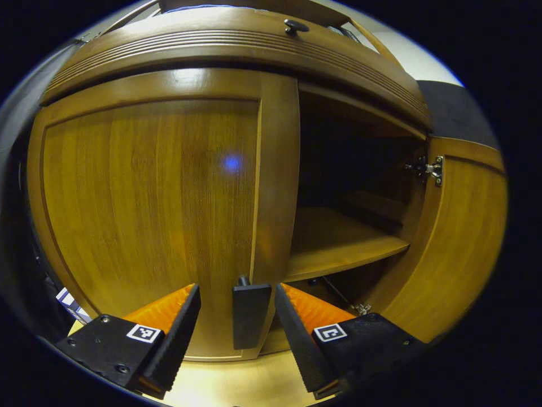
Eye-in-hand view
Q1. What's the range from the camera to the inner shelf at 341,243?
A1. around 9.9 in

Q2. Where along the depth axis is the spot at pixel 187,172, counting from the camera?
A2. around 4.5 in

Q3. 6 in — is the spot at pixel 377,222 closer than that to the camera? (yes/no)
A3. no

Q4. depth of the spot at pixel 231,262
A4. around 5.8 in

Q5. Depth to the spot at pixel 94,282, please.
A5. around 4.2 in

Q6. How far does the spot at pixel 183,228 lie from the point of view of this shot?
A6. around 4.9 in

